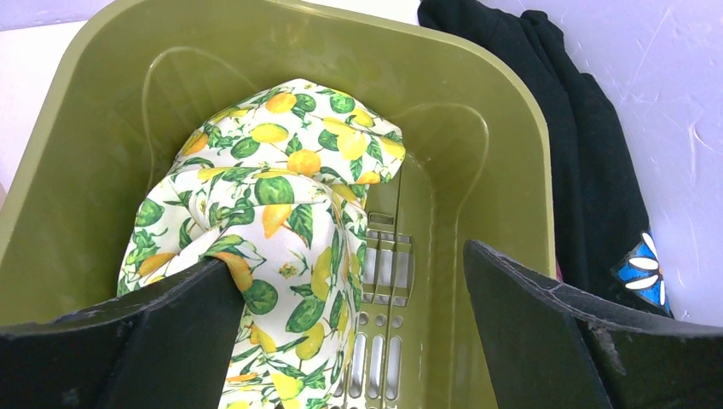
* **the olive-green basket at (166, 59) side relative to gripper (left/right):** left
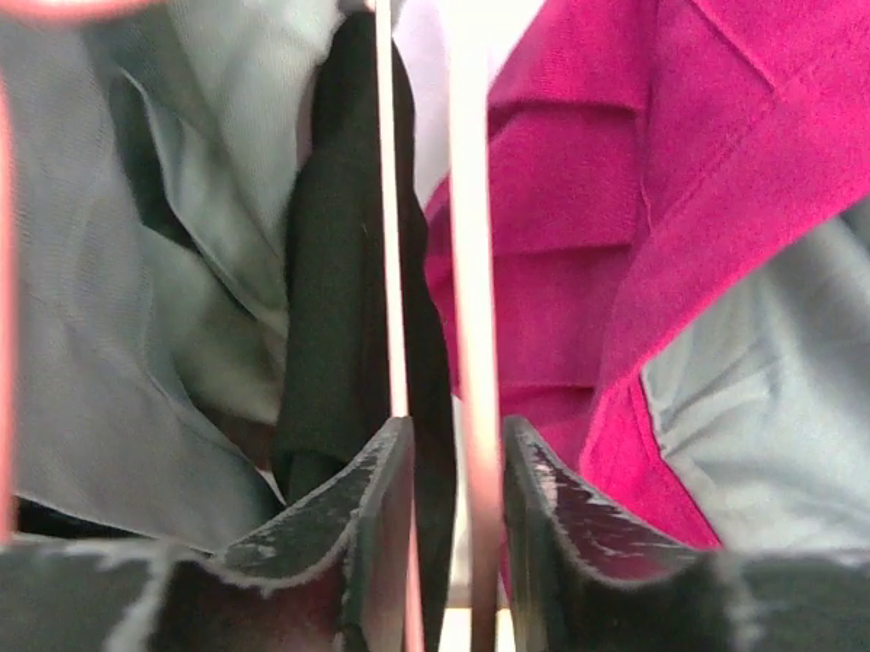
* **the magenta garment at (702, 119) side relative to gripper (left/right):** right
